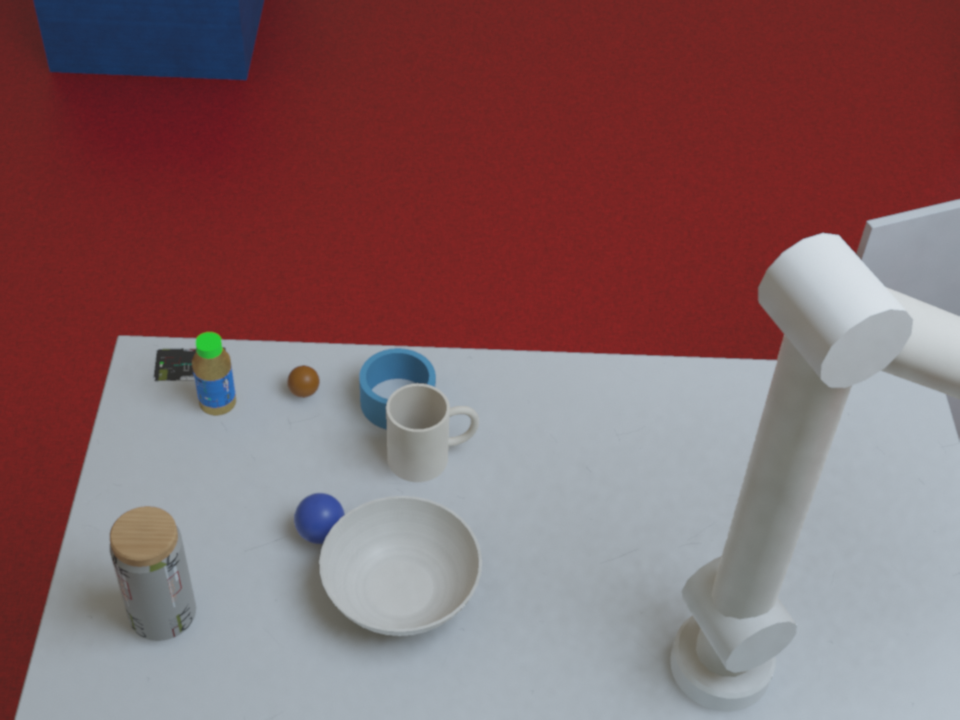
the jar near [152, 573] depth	1.33 metres.
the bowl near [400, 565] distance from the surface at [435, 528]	0.06 metres.
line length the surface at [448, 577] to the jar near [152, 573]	0.33 metres.
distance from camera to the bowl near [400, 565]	1.50 metres.
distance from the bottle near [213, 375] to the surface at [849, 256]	0.82 metres.
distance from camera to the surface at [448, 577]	1.48 metres.
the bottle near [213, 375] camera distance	1.59 metres.
